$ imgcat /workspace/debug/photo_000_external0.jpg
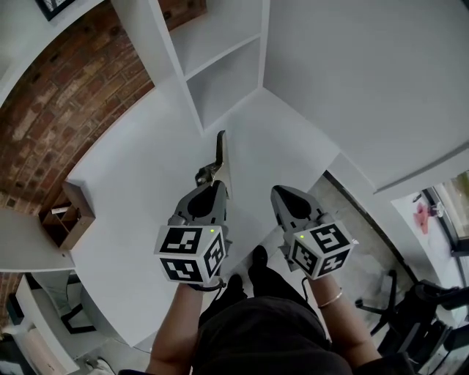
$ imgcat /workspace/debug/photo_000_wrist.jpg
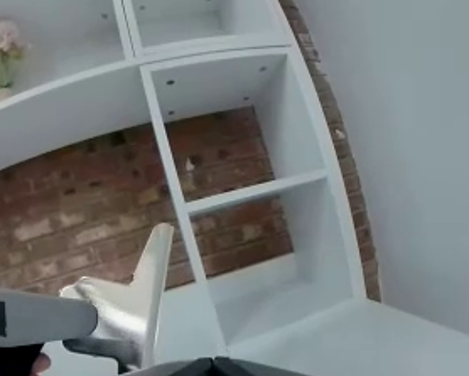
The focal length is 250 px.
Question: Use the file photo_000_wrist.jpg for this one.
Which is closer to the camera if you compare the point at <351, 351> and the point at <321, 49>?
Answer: The point at <351, 351>

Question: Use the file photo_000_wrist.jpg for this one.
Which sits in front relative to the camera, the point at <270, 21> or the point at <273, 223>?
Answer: The point at <270, 21>

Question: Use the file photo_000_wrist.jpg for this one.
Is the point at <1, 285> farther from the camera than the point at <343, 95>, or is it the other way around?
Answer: The point at <343, 95>

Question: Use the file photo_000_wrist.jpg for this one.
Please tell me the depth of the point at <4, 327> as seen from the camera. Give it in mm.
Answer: 90 mm

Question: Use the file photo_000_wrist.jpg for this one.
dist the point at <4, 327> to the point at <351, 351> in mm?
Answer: 383 mm

